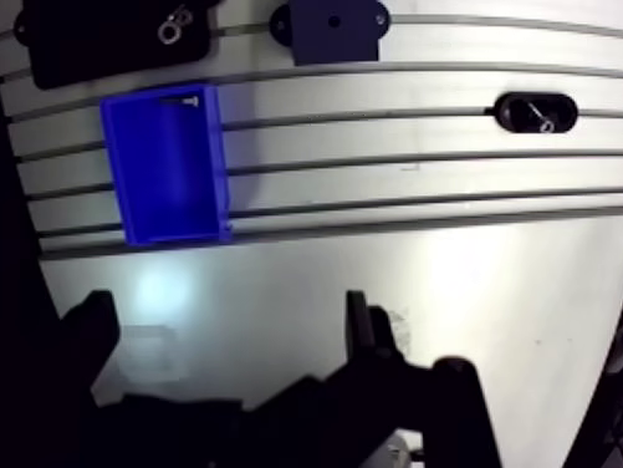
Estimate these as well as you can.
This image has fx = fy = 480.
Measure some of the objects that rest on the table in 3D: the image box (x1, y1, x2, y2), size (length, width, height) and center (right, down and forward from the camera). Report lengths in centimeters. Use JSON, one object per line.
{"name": "black oval holder", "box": [492, 92, 578, 133], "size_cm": [9.7, 4.3, 5.3], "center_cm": [24.6, -12.9, 45.7]}
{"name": "blue plastic bin", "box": [101, 85, 230, 245], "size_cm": [16.2, 10.9, 7.7], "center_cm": [-13.7, -6.7, 46.2]}

